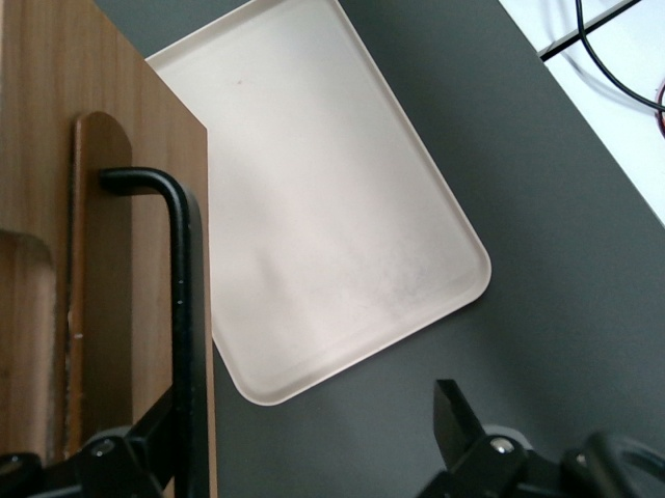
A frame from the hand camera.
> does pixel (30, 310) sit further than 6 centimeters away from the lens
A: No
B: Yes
B
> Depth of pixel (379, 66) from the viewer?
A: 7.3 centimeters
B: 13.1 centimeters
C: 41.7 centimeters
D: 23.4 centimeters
C
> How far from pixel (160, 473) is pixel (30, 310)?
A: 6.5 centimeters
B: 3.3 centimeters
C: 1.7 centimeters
A
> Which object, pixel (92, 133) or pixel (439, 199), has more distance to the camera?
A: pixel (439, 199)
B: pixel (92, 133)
A
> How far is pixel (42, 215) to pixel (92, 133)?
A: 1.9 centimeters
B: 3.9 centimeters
B
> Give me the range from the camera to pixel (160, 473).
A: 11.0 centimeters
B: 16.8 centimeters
A
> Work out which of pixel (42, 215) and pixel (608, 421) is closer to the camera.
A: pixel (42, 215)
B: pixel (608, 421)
A
